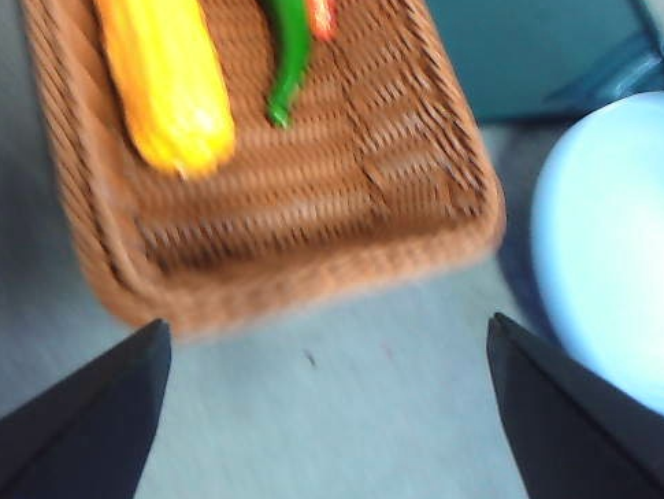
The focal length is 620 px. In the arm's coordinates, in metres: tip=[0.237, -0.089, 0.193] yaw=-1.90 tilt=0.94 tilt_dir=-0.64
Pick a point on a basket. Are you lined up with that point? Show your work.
Basket: at (292, 213)
Where the gripper would land if lowered straight down: (176, 445)
Gap right in the image: about 0.042 m
Gap up in the image: about 0.109 m
Image right, in the arm's axes = (cos(yaw), sin(yaw)) = (cos(-1.90), sin(-1.90)) = (-0.323, -0.946)
Image up, in the arm's axes = (-sin(yaw), cos(yaw)) = (0.946, -0.323)
Move = gap right * image right + gap up * image up = 0.042 * (-0.323, -0.946) + 0.109 * (0.946, -0.323) = (0.090, -0.075) m
New position = tip + move = (0.237, -0.089) + (0.090, -0.075) = (0.327, -0.164) m
Distance to move = sqrt(0.090^2 + (-0.075)^2) = 0.117 m
Lined up (within 0.02 m)? 0.117 >= 0.02, so no
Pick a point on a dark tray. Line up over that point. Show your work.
Dark tray: at (520, 26)
Where the gripper would land if lowered straight down: (176, 445)
Gap right in the image: about 0.217 m
Gap up in the image: about 0.299 m
Image right, in the arm's axes = (cos(yaw), sin(yaw)) = (cos(-1.90), sin(-1.90)) = (-0.323, -0.946)
Image up, in the arm's axes = (-sin(yaw), cos(yaw)) = (0.946, -0.323)
Move = gap right * image right + gap up * image up = 0.217 * (-0.323, -0.946) + 0.299 * (0.946, -0.323) = (0.213, -0.302) m
New position = tip + move = (0.237, -0.089) + (0.213, -0.302) = (0.450, -0.391) m
Distance to move = sqrt(0.213^2 + (-0.302)^2) = 0.370 m
Lined up before moving (within 0.02 m)? 0.370 >= 0.02, so no
